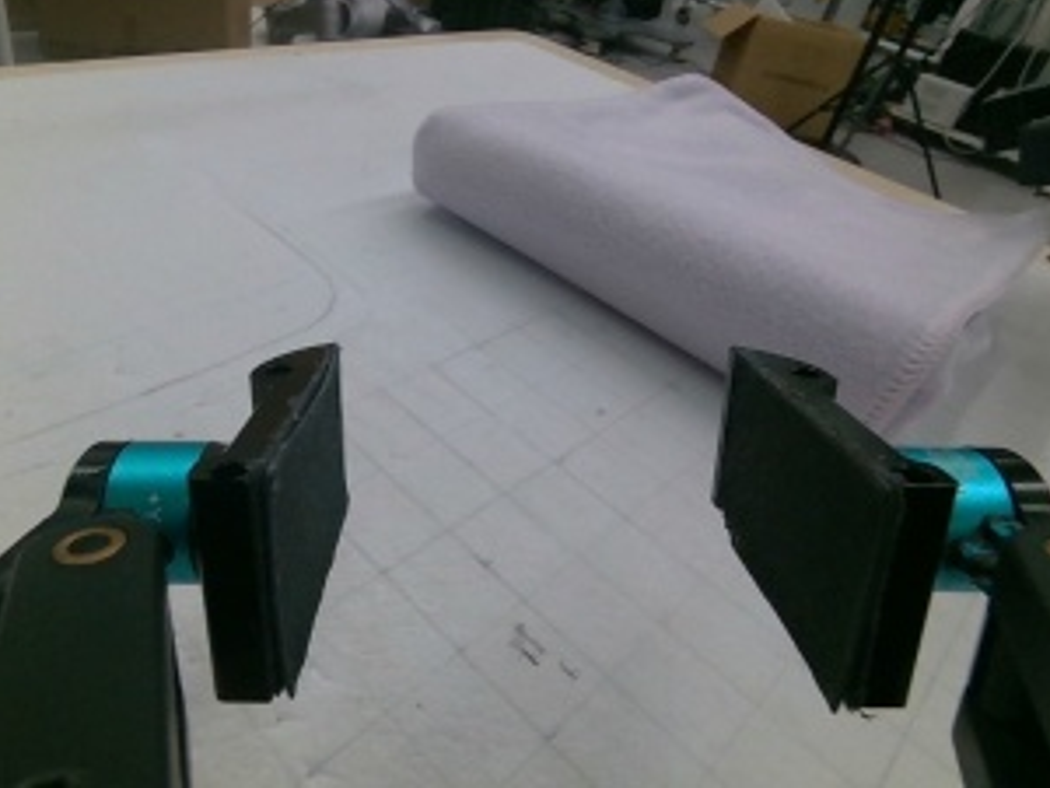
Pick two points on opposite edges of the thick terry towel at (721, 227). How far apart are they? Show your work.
Real span ≈ 18.0 cm
Edges: (444, 109), (959, 329)
Span in pixels = √((959 - 444)² + (329 - 109)²) = 560 px
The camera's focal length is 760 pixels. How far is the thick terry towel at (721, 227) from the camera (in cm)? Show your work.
Depth = focal length × real span / span in pixels = 760 × 18.0 / 560 = 24.4 cm
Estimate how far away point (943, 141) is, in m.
2.823
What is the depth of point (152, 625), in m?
0.058
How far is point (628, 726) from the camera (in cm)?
14.5
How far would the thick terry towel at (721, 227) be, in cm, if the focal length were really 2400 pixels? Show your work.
Depth = focal length × real span / span in pixels = 2400 × 18.0 / 560 = 77.1 cm
